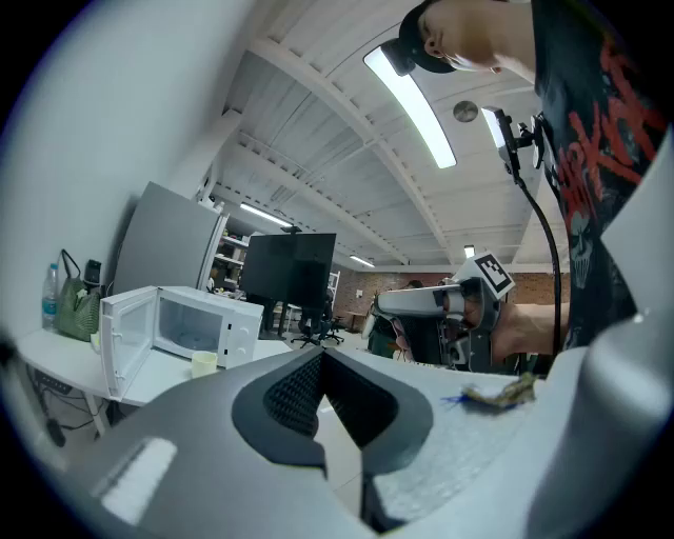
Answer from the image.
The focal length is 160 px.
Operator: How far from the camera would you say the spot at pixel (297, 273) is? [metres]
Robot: 1.5
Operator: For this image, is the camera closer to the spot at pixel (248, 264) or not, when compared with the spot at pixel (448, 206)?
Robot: Yes.
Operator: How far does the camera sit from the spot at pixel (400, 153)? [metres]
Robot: 1.6
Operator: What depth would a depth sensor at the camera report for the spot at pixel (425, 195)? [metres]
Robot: 2.3
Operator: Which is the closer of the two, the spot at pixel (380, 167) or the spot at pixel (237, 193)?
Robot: spot at pixel (380, 167)
